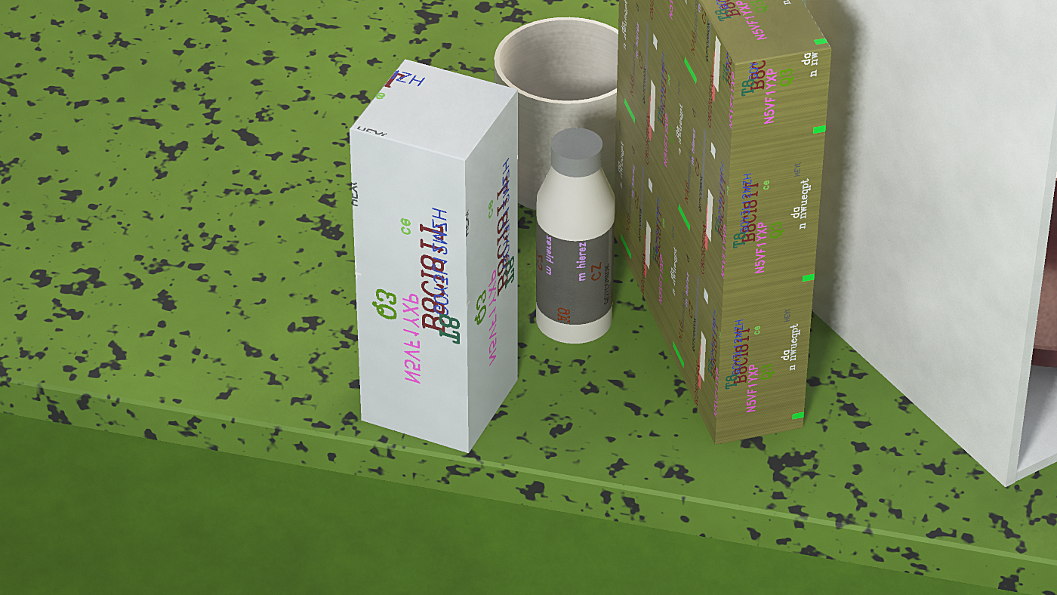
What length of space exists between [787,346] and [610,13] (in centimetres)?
43.1

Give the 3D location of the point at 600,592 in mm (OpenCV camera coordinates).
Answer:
(62, 255, 2875)

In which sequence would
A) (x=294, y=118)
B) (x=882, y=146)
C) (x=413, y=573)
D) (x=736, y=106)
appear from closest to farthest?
(x=736, y=106) < (x=882, y=146) < (x=294, y=118) < (x=413, y=573)

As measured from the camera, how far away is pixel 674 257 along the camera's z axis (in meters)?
1.932

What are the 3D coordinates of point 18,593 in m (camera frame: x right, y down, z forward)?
(-0.440, 0.255, 2.873)

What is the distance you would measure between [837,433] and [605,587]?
0.973 meters

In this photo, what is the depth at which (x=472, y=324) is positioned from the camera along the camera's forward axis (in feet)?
6.097

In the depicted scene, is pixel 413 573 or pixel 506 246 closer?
pixel 506 246

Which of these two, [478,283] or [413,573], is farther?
[413,573]

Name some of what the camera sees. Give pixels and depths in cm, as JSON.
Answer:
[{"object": "bottle", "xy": [574, 241], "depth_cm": 193.6}]

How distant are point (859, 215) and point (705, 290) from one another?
0.363 feet

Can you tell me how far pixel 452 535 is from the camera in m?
2.928

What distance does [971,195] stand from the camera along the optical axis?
1.816m

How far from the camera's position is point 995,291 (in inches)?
72.05

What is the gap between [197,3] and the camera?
2253mm

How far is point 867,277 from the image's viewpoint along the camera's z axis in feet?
6.369

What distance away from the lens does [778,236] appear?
1830 millimetres

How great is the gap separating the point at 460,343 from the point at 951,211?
0.928 feet
